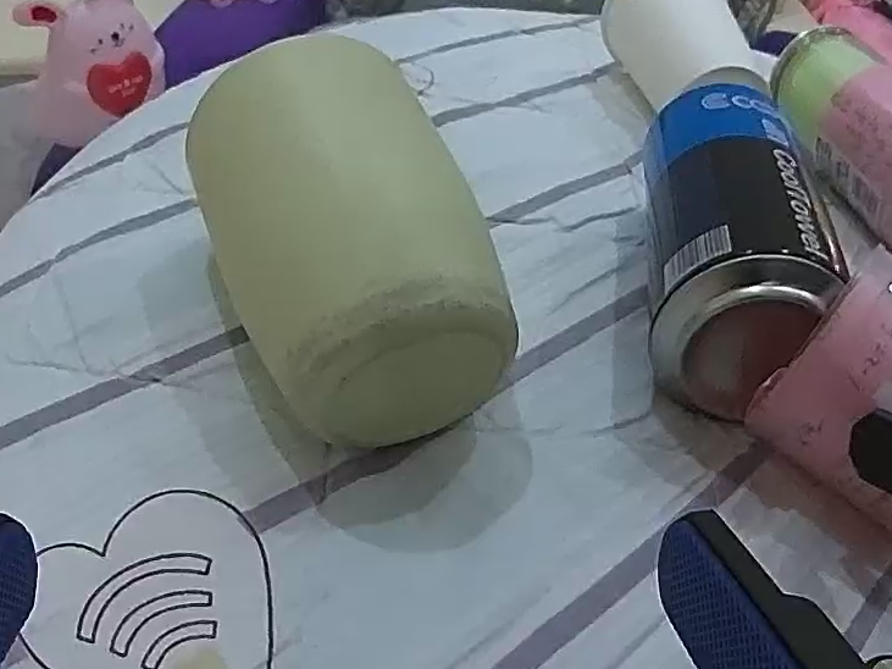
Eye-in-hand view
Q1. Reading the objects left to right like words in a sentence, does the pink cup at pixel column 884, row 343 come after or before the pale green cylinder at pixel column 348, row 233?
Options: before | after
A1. after

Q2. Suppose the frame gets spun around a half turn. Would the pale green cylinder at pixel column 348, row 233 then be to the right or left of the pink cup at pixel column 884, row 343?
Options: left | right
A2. right

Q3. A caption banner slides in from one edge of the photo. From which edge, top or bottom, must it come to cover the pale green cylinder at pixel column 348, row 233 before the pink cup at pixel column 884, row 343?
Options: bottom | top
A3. top

